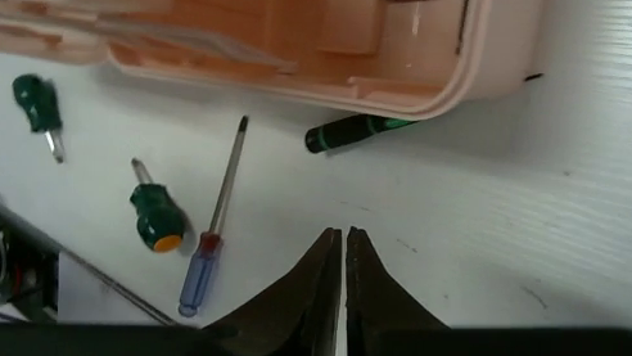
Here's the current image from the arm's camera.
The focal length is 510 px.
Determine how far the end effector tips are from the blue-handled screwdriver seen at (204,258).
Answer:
27.9 cm
